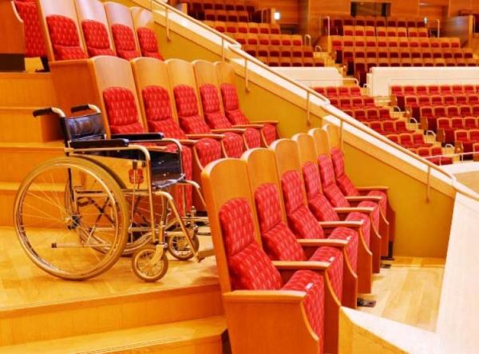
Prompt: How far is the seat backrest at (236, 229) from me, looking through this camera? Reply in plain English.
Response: 14.8 feet.

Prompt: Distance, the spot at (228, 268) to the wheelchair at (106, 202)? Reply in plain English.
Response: Roughly 2.7 feet.

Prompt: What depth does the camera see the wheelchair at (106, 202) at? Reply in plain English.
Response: That's 16.1 feet.

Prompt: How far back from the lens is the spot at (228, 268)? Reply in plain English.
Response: It's about 14.6 feet away.

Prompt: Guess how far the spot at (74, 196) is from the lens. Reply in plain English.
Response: Roughly 16.1 feet from the viewpoint.

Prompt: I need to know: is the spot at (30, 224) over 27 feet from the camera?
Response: No.

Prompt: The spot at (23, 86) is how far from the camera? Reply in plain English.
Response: Maybe 21.7 feet.

